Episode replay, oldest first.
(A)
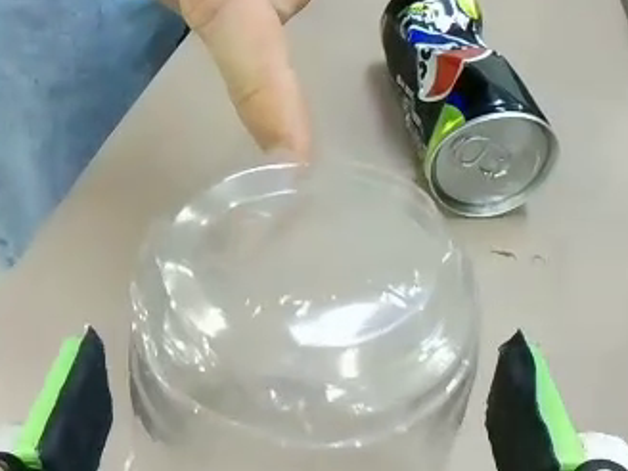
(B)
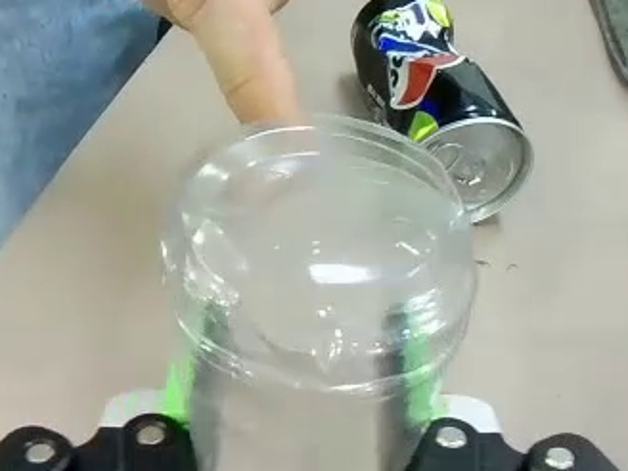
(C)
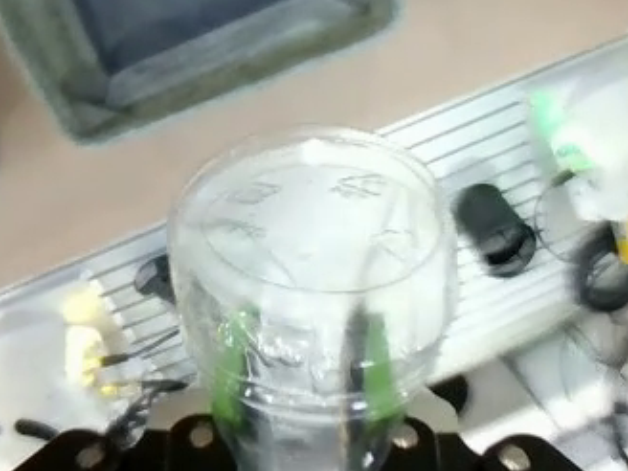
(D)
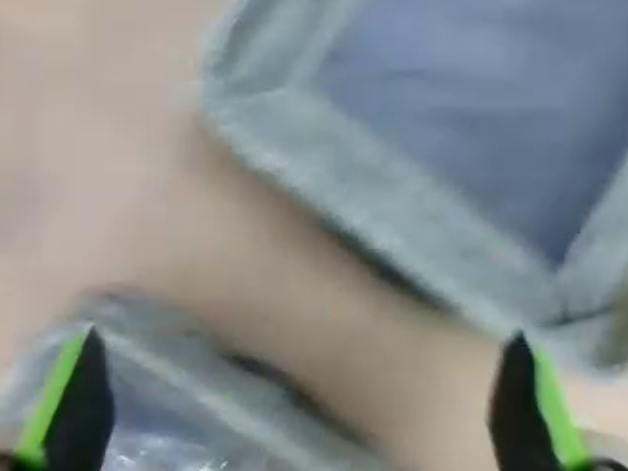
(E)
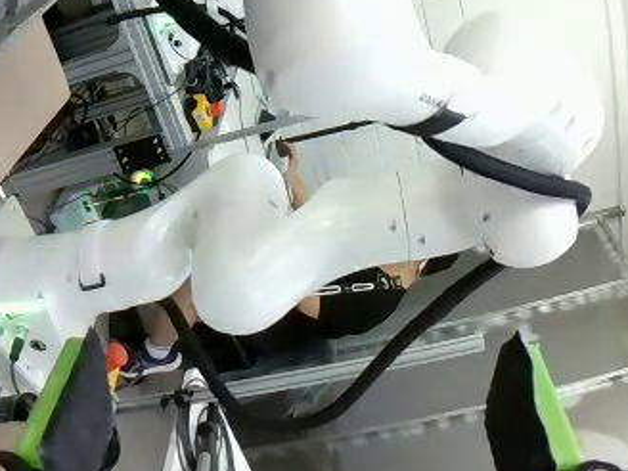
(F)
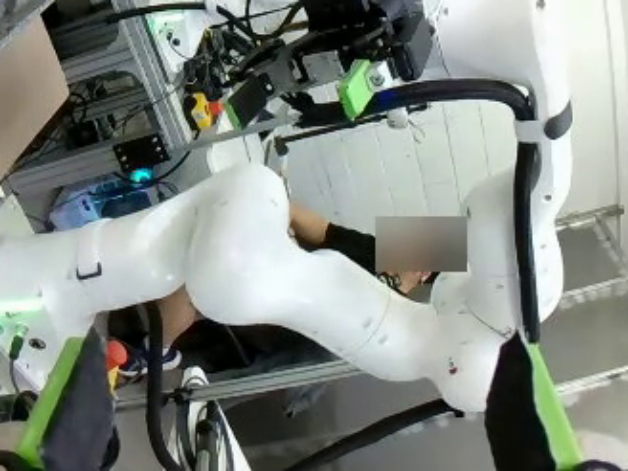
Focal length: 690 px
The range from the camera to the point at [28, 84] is 77.2 cm.
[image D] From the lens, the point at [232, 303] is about 33.3 cm away.
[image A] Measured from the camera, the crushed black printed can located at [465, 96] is 25.1 cm away.
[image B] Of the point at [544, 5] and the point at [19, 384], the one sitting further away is the point at [544, 5].
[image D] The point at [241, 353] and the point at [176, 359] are 7.0 cm apart.
